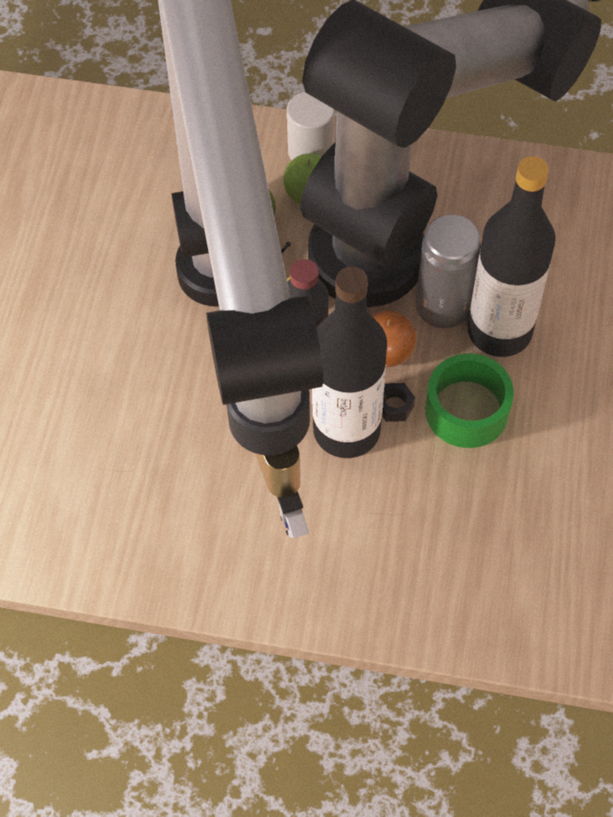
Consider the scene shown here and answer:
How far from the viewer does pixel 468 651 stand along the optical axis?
150.9cm

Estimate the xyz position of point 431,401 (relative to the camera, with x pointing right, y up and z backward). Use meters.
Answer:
(0.137, 0.007, -1.595)

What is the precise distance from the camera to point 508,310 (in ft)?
5.213

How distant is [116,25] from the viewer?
107.57 inches

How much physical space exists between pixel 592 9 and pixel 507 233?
1.410 m

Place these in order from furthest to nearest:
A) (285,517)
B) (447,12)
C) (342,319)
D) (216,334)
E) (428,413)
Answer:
1. (447,12)
2. (428,413)
3. (342,319)
4. (285,517)
5. (216,334)

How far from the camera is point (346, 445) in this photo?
5.213 feet

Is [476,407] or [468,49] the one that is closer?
[468,49]

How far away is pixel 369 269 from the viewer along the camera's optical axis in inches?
66.49

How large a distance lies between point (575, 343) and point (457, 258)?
207mm

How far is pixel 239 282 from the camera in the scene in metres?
1.137

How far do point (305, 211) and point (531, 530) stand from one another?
1.425 feet

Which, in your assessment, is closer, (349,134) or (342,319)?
(342,319)

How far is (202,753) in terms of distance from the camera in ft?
6.815

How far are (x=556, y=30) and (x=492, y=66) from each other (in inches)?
4.57

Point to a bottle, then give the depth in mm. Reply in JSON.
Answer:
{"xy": [512, 266], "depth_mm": 1515}

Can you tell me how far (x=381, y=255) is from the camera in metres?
1.603

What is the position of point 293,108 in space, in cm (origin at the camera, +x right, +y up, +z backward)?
(-1.6, 36.0, -174.8)
